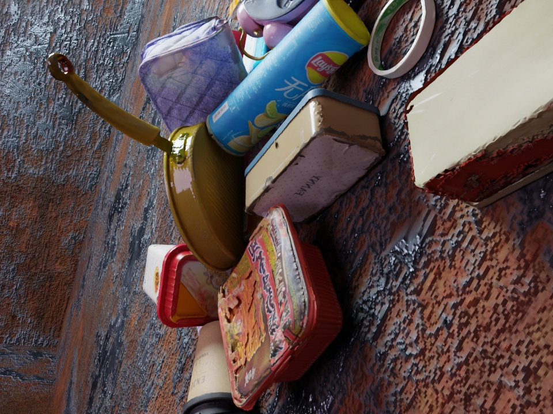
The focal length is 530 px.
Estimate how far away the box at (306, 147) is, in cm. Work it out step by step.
Edges: (356, 100), (261, 216)
Real size ≈ 15.9 cm
Size in the image = √((356 − 261)² + (216 − 100)²) = 150 px
Distance from the camera = focal length × real size / size in the image = 530 × 15.9 / 150 = 56.2 cm
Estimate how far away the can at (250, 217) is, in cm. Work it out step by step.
Edges: (261, 139), (246, 242)
Real size ≈ 13.6 cm
Size in the image = √((261 − 246)² + (242 − 139)²) = 104 px
Distance from the camera = focal length × real size / size in the image = 530 × 13.6 / 104 = 69.3 cm
